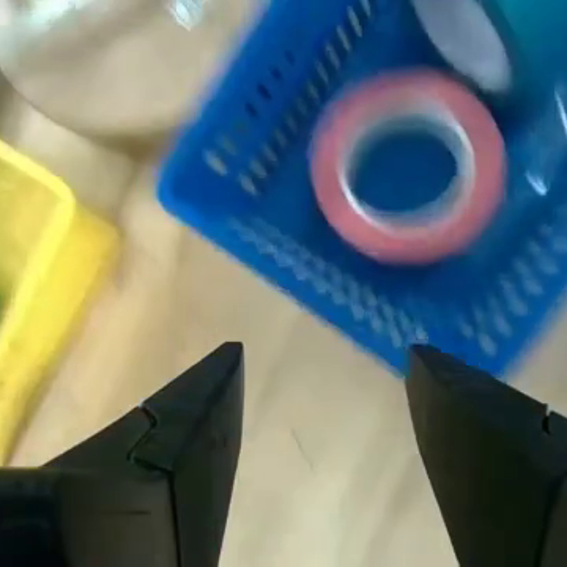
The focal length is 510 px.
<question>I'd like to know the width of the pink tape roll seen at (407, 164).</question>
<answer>Approximately 5.8cm.</answer>
